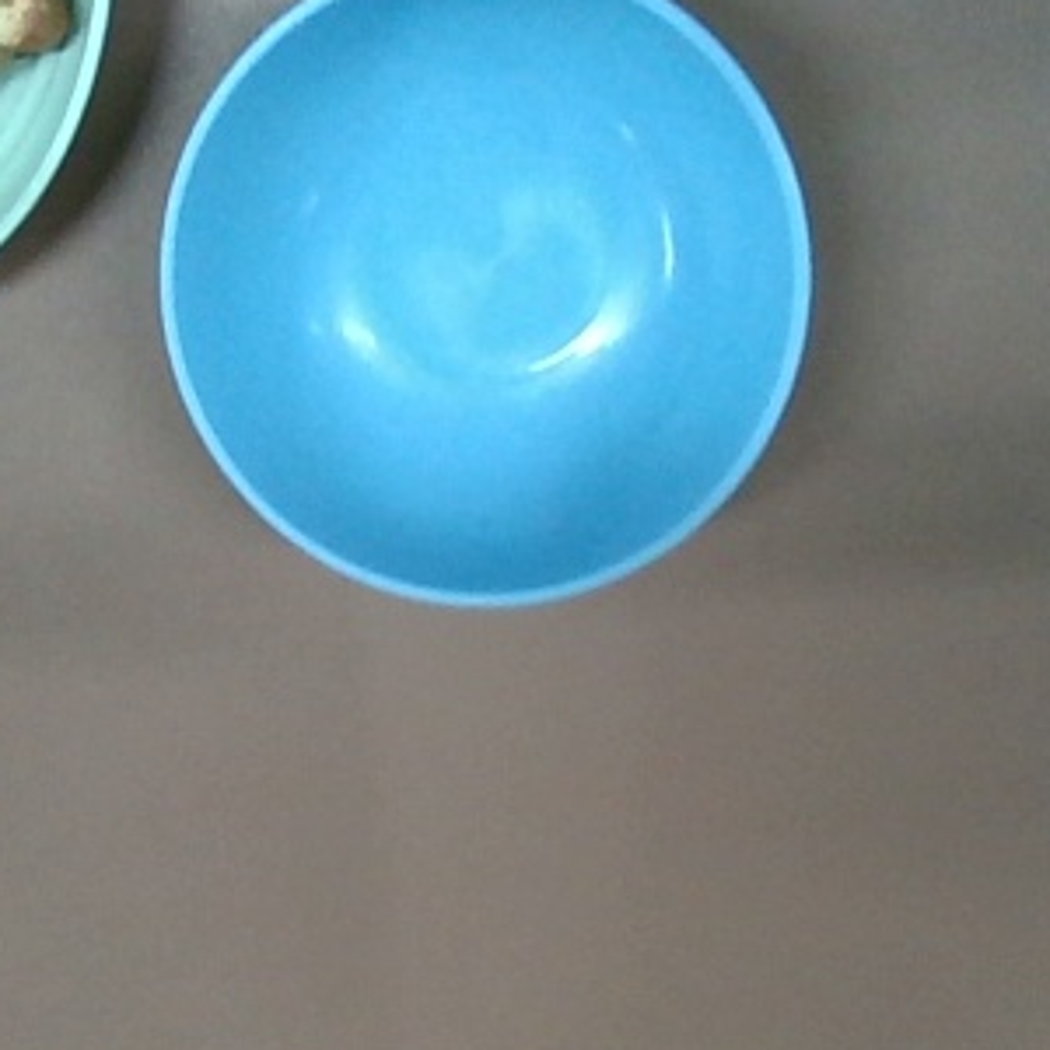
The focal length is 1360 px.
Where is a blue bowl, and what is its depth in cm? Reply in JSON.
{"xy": [484, 243], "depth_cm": 31.8}
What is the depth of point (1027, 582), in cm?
35.1
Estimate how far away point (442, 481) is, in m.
0.332
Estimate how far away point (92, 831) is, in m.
0.430
